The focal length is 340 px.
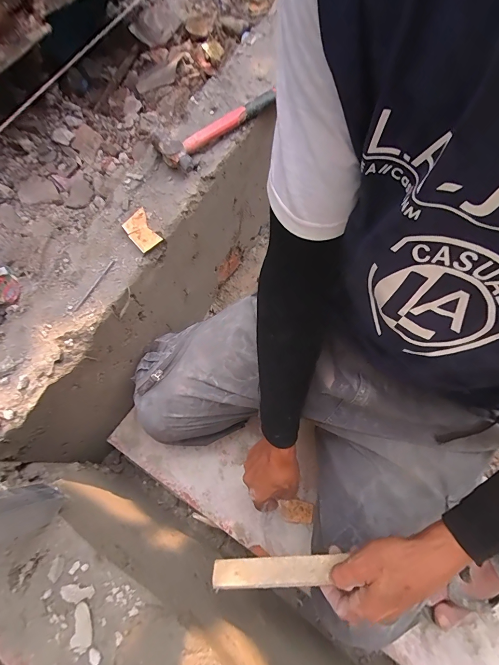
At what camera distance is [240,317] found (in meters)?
0.528

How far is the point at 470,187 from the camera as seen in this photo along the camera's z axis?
0.647 ft

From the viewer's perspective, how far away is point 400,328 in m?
0.330

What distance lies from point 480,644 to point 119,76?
5.097 ft

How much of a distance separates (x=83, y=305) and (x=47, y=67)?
692 millimetres

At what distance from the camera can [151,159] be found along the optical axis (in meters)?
0.559

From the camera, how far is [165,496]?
25.78 inches

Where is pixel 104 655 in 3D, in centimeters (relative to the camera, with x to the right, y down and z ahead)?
(-15.1, 33.7, 35.6)

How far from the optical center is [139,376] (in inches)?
22.32

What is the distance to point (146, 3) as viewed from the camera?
3.176 ft

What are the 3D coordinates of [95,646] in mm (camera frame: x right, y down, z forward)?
(-162, 331, 359)

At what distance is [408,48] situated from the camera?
0.178 metres

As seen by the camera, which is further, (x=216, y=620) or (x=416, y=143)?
(x=216, y=620)

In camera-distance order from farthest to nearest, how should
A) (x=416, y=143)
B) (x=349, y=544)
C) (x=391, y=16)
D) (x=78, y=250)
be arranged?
(x=78, y=250), (x=349, y=544), (x=416, y=143), (x=391, y=16)

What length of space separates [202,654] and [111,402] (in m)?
0.382

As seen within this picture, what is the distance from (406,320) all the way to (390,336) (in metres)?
0.037

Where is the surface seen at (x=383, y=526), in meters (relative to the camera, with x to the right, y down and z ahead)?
(0.173, 0.251, 0.442)

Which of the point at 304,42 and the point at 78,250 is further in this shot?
the point at 78,250

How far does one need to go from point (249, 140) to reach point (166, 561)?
2.200ft

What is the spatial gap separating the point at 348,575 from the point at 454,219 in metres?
0.355

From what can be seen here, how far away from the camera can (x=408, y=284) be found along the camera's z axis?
285 millimetres

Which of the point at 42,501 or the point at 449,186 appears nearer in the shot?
the point at 449,186

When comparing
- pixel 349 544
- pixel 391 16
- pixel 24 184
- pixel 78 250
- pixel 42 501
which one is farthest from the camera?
pixel 24 184
